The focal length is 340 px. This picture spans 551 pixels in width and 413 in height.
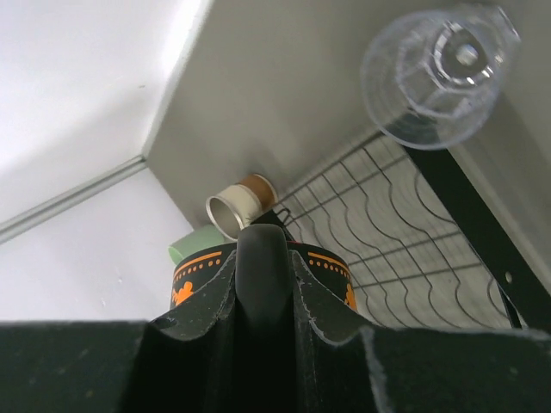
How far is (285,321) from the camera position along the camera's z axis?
101 millimetres

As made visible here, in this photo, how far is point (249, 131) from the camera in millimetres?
486

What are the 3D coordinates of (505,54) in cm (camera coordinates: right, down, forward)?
(16.6, -11.1, 24.0)

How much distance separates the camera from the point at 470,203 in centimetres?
27.3

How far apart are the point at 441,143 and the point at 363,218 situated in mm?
187

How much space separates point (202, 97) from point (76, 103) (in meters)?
0.18

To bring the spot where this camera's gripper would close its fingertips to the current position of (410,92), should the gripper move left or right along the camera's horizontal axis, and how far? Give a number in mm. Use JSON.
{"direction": "right", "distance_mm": 110}

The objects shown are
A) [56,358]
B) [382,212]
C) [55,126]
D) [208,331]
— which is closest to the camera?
[56,358]

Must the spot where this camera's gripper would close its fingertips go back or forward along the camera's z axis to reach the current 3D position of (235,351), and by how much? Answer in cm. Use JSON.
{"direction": "back", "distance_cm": 5.0}

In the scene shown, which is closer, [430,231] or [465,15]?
[465,15]

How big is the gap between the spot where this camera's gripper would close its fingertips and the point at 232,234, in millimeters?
375

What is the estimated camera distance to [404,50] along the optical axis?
267mm

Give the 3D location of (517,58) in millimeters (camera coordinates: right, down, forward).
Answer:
(173, -107, 238)

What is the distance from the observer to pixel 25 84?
391mm

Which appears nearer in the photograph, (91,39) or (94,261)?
(91,39)

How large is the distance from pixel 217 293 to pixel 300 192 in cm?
37.5

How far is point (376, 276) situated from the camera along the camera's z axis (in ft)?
1.46

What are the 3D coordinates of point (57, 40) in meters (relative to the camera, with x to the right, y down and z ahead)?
(-0.235, -0.183, 0.359)

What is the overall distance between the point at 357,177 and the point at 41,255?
69.7 centimetres

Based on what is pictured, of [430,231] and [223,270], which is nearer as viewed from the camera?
[223,270]

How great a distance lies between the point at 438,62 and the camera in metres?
0.27

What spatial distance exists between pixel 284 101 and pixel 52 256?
0.64m

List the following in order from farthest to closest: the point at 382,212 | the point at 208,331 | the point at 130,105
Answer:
1. the point at 130,105
2. the point at 382,212
3. the point at 208,331

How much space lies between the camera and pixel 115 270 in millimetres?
782

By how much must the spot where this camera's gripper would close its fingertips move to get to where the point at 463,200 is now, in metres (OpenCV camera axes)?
(0.155, -0.028, 0.121)

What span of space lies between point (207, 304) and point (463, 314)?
384mm

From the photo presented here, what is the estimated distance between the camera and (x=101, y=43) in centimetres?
40.3
